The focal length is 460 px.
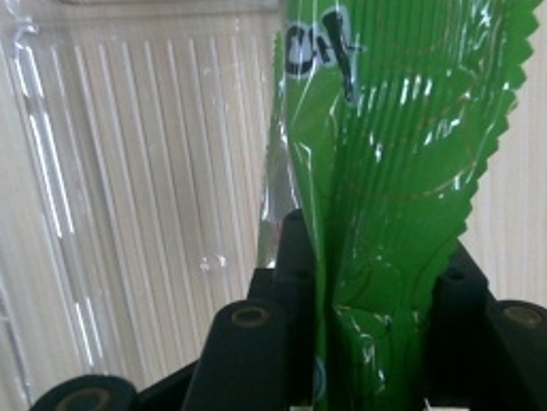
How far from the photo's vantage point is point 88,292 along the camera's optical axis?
25.3 cm

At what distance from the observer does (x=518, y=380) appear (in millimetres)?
57

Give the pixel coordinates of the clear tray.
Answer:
(101, 120)

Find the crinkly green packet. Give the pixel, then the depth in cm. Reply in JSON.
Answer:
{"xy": [379, 173], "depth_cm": 7.2}

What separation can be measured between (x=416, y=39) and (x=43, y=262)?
232 millimetres

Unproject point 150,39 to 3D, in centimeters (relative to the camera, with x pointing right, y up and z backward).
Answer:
(-5.9, 8.0, -23.2)

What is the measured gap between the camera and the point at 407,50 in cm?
6.7

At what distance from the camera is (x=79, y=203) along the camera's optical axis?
9.56 inches

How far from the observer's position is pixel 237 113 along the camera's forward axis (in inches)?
9.71

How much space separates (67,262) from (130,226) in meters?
0.037

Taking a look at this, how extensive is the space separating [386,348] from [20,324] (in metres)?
0.232

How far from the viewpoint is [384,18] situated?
6.6 cm

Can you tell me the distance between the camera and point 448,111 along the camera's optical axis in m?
0.068

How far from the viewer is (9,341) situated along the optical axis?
25.1cm

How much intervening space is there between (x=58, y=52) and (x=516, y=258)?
295 mm

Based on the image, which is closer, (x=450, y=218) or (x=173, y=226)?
(x=450, y=218)

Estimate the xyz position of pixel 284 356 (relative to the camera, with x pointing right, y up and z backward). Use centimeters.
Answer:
(0.2, -2.1, -6.4)

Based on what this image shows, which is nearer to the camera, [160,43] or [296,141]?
[296,141]

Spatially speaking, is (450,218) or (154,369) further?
(154,369)
